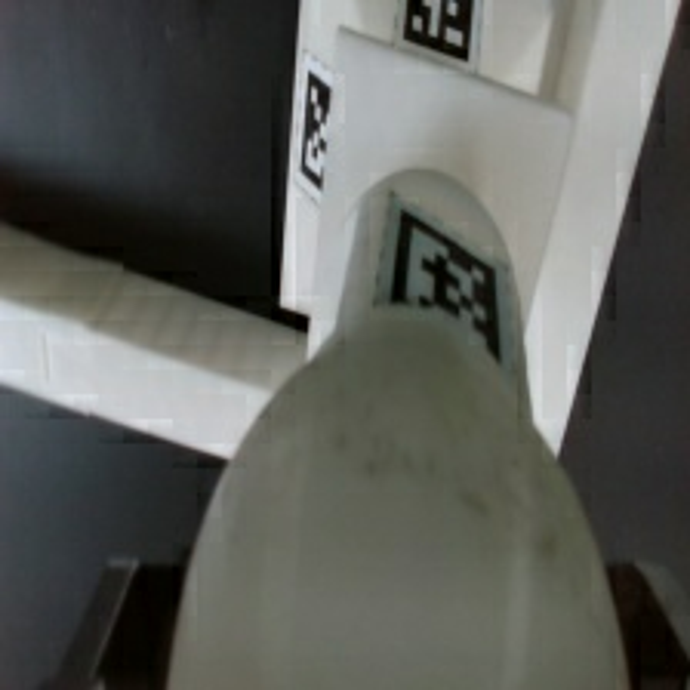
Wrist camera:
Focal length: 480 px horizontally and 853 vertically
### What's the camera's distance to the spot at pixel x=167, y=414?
About 18.5 centimeters from the camera.

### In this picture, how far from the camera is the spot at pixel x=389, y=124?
Roughly 11.6 centimeters.

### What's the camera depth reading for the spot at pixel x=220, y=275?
About 20.1 centimeters.

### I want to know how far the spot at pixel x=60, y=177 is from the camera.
It's 19.3 centimeters away.

